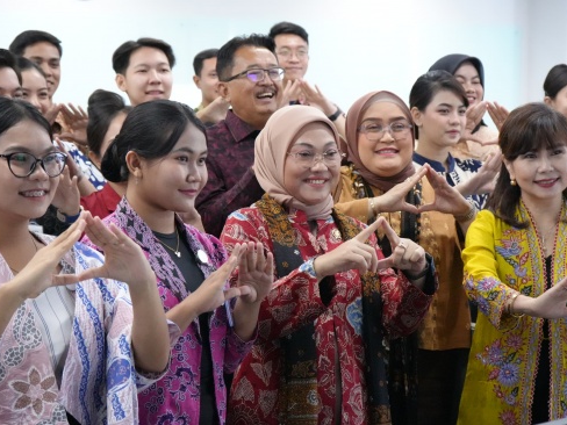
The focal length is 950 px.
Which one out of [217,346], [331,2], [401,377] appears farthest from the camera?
[331,2]

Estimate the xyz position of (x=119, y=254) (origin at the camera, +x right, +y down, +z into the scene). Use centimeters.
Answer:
(-33, 8, 189)

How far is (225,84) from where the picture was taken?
3554 mm

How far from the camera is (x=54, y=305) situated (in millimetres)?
1978

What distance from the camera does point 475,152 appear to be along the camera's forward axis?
4010 mm

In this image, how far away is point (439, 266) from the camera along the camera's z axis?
10.1 feet

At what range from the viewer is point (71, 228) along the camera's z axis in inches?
72.4

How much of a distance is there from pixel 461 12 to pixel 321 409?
16.6 feet

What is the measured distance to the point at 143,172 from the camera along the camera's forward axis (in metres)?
2.33

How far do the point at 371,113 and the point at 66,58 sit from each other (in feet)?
9.67

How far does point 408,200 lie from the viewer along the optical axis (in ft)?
10.1

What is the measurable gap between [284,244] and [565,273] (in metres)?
0.87

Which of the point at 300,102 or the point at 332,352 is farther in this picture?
the point at 300,102

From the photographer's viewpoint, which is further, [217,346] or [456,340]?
[456,340]

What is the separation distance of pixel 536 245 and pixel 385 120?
0.63 metres

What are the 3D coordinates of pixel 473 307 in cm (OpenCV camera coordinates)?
(66, 33, 328)

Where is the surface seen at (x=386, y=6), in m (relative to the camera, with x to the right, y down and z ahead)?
(0.73, -1.45, 6.69)

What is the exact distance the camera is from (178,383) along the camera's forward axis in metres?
2.19

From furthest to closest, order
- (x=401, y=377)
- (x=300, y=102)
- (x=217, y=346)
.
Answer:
1. (x=300, y=102)
2. (x=401, y=377)
3. (x=217, y=346)

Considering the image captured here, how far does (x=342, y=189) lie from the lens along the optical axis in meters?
3.14

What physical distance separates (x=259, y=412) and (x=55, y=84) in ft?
7.27

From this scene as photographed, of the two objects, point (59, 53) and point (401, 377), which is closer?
point (401, 377)

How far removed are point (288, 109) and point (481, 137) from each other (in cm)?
167
